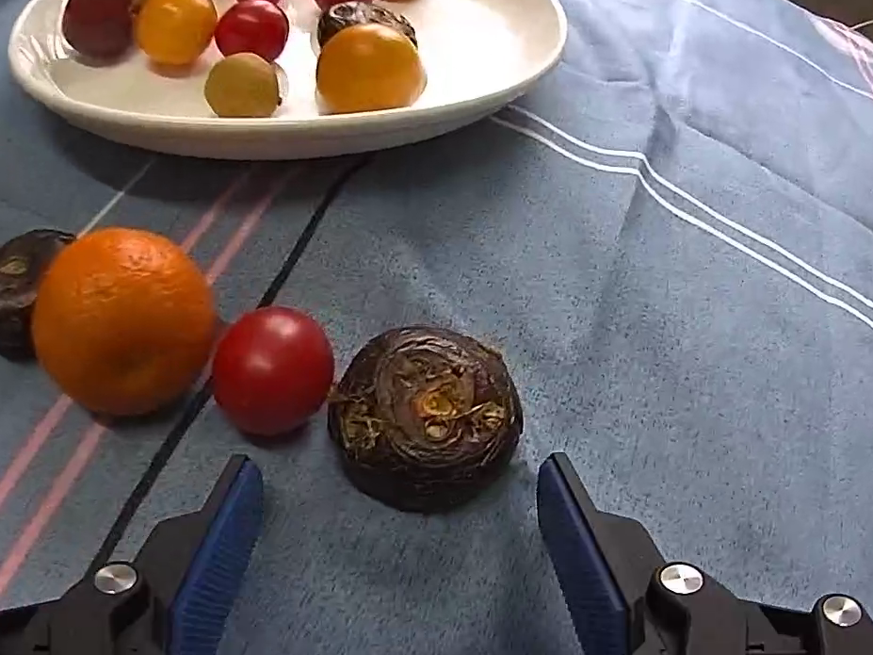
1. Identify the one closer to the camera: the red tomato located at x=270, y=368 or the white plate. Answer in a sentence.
I'd say the red tomato.
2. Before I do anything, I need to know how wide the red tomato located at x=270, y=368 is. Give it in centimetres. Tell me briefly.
roughly 2.9 cm
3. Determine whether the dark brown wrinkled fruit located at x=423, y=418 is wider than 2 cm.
yes
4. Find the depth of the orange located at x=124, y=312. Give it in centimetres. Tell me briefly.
Somewhere near 11.4 cm.
